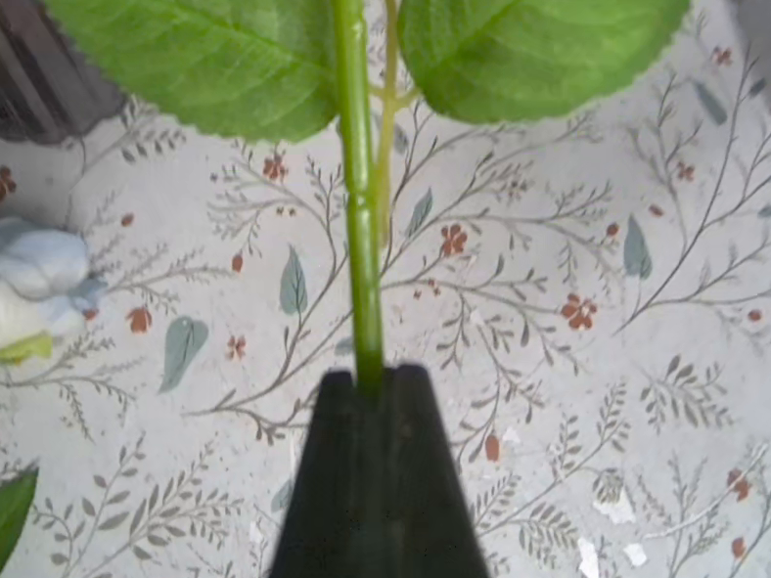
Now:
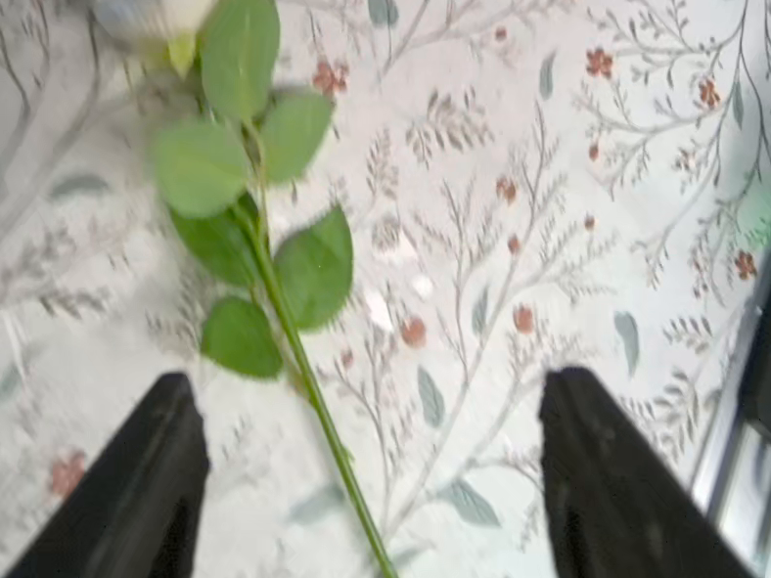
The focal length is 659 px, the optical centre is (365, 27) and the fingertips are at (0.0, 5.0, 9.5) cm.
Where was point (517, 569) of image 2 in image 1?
out of view
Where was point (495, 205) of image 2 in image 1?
[724, 497]
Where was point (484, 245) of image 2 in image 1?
[706, 536]
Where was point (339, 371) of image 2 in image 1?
out of view
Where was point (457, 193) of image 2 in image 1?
[685, 469]
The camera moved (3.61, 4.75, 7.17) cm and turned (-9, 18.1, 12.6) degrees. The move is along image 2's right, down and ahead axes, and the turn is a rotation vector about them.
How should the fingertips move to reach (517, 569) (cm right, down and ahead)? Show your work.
In image 1: out of view, so can't triangulate
Estimated depth ≈ 27.9 cm
Right of the camera ≈ 6.4 cm
Down from the camera ≈ 21.5 cm
Offset = (right, down, depth) - fingertips = (6.4, 21.5, 27.9) - (0.0, 5.0, 9.5) = (6.4, 16.5, 18.4) cm
Between the fingers? no
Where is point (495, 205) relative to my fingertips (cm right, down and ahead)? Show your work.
In image 1: (724, 497)
Lens distortion: small, but non-square pixels can throw off triangulation
Estimated depth ≈ 33.4 cm
Right of the camera ≈ 6.6 cm
Down from the camera ≈ 8.4 cm
Offset = (right, down, depth) - fingertips = (6.6, 8.4, 33.4) - (0.0, 5.0, 9.5) = (6.6, 3.4, 23.9) cm
Between the fingers? no
